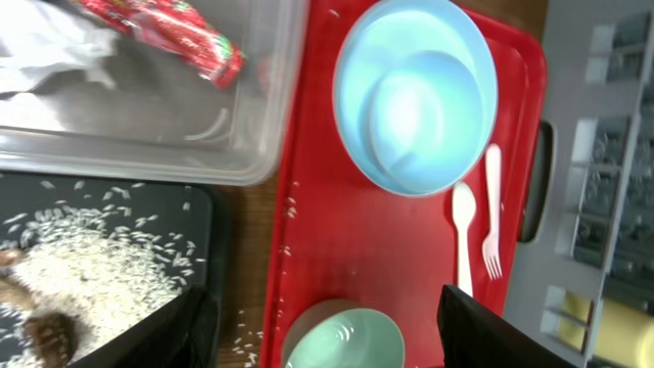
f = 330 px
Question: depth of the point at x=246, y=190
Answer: 27.9cm

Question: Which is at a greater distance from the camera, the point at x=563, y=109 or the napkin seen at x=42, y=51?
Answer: The point at x=563, y=109

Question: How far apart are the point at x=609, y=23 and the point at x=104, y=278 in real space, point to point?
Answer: 50.9cm

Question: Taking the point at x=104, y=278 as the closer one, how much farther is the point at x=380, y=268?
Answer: 9.6cm

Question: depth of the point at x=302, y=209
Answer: 29.9cm

